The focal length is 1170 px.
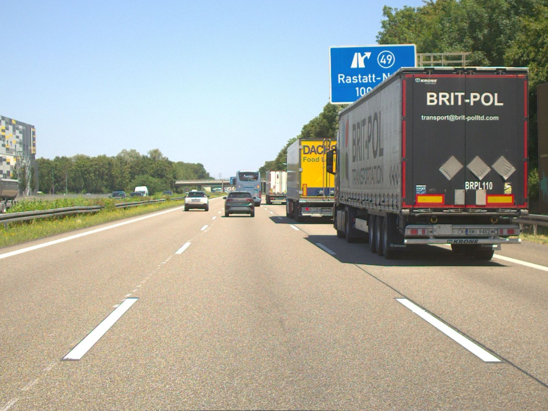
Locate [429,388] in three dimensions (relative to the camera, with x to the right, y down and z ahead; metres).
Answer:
(1.22, 1.43, 9.23)

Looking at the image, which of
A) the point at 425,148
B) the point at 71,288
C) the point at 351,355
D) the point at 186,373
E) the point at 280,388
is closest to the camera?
the point at 280,388

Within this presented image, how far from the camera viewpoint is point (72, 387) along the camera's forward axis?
9088mm

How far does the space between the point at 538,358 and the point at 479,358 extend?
0.54 metres

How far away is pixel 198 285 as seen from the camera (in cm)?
1920

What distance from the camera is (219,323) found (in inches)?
537

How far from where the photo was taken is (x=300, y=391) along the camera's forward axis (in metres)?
9.04

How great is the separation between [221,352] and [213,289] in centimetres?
713

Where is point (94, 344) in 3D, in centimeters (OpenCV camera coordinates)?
(-179, 138, 1165)

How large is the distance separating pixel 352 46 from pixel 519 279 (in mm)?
38130

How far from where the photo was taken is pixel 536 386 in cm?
942

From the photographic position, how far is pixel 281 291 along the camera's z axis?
17928 millimetres

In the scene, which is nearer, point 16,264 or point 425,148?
point 425,148

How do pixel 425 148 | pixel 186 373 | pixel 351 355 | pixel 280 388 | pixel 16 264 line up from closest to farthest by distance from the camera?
1. pixel 280 388
2. pixel 186 373
3. pixel 351 355
4. pixel 425 148
5. pixel 16 264

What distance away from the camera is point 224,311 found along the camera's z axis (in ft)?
49.1

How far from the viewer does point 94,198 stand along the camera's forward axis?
60622mm

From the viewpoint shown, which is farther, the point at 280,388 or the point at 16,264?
the point at 16,264

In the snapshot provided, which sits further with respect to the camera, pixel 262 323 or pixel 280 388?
pixel 262 323

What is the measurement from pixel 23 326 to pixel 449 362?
5.05 metres

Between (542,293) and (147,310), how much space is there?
20.8 ft

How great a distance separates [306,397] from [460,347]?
335 centimetres

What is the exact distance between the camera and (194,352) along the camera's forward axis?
11084 millimetres

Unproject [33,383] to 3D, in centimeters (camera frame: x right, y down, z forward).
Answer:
(-191, 141, 933)
